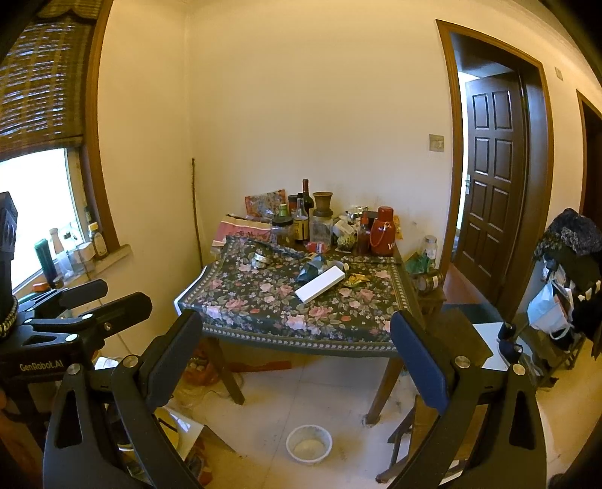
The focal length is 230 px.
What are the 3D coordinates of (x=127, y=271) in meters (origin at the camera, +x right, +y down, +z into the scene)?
(-0.787, 0.104, 0.887)

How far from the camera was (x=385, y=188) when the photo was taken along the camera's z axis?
3.619ft

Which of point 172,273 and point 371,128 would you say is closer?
point 371,128

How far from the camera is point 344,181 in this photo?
44.97 inches

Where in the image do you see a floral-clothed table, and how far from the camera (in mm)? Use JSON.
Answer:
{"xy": [263, 324], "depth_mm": 616}

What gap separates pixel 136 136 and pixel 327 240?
105.7 cm

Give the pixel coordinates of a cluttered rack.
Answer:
[564, 301]

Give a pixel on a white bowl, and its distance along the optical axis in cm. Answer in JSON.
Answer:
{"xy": [309, 444], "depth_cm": 75.4}

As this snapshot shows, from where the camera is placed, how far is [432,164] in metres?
0.981

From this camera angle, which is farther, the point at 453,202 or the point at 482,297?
the point at 482,297

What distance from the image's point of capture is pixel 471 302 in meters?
1.533

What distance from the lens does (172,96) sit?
3.231 feet

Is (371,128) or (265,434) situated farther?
(371,128)

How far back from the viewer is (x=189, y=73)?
1018 millimetres

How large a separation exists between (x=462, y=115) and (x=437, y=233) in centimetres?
67.7

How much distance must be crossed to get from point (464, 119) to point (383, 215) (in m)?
1.865

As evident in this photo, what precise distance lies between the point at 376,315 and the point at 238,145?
1104 mm

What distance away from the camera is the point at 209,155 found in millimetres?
1241

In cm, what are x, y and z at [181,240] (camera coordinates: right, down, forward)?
(-68.0, -5.1, 128.9)

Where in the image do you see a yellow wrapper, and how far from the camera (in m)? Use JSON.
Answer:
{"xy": [356, 279], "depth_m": 0.746}

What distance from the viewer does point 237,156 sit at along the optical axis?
1.210 metres

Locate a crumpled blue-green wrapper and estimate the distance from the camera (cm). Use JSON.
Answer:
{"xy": [311, 269], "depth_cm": 72.6}
